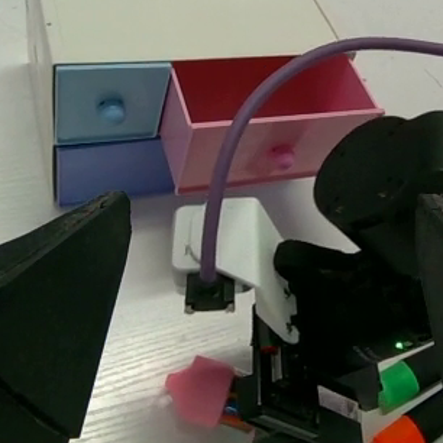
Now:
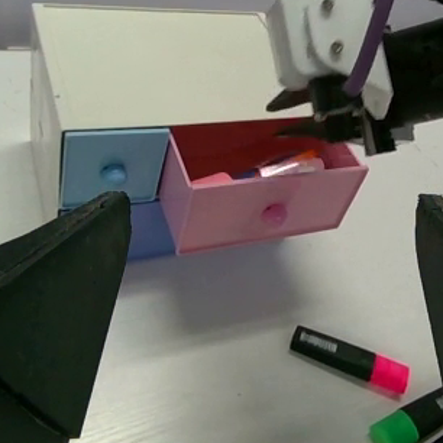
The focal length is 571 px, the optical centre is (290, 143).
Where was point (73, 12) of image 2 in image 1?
out of view
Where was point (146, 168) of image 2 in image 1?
[146, 105]
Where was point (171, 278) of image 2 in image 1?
[173, 216]
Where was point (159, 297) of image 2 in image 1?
[156, 236]
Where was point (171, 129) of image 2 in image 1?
[173, 64]
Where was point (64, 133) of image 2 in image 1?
[55, 67]
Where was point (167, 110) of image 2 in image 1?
[169, 42]
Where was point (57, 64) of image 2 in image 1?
out of view
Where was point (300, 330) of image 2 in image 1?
hidden
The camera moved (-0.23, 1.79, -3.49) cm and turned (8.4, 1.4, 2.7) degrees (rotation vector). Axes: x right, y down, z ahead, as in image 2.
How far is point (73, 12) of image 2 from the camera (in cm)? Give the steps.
In image 1: out of view, so can't triangulate
Estimated depth ≈ 50.2 cm
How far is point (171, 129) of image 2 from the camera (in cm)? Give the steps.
In image 1: (173, 64)
Lens distortion: small
Without the rotation = (173, 64) rotated by (-8.4, -1.4, -2.7) degrees = (158, 154)
Disparity in y = 154 − 129 = 25 px
Pixels from centre = 154 − 143 = 11 px
Depth = (focal length × move down − pixels from centre × move ahead) / disparity = (571 × 1.79 − 11 × (-3.49)) / 25 = (1022.09 − (-38.39)) / 25 = 1060.48 / 25 = 42.4 cm
